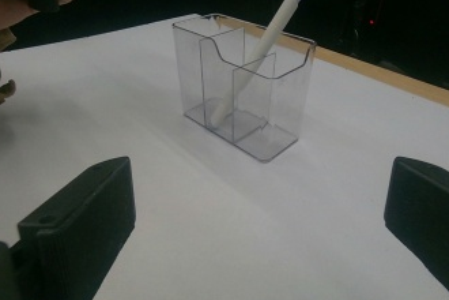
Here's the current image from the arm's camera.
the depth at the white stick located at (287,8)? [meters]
0.255 m
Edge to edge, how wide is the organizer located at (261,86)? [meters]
0.131 m
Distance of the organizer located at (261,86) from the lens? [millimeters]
232 mm
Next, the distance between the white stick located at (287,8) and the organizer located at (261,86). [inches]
3.2 in
